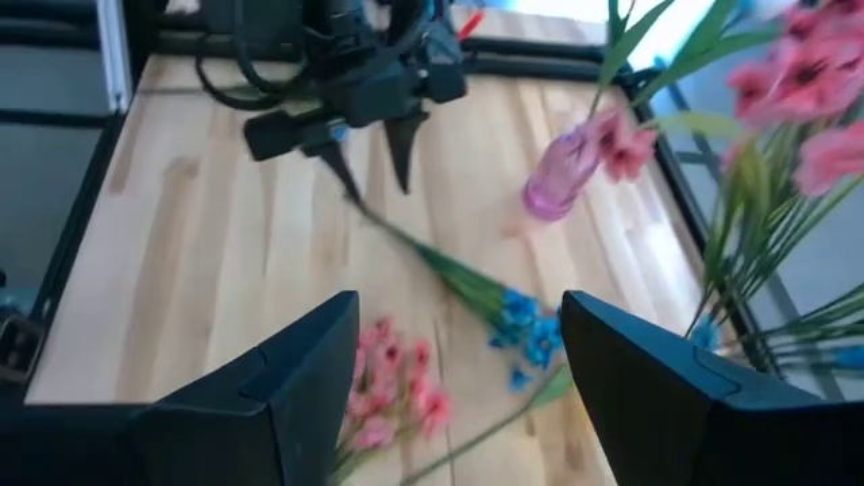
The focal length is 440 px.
Reading the photo left to right like a line of English text, do you come to the long leaf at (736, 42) before or after the photo's centre?
after
In a re-render with exponential distance fog, which would show weaker contrast, the long leaf or the pink vase?
the pink vase
If we keep only the pixel columns to the left of the pink vase's center, is the long leaf's center kept?
no
Sweeping left in the camera image, does the gripper travel away from or toward the pink vase?
away from
If you ran a tape measure from the lens to each object, which of the pink vase or the long leaf would give the smaller reading?
the long leaf
Pulling a blind down over this picture from the top, which disappears first: the long leaf or the pink vase?
the long leaf
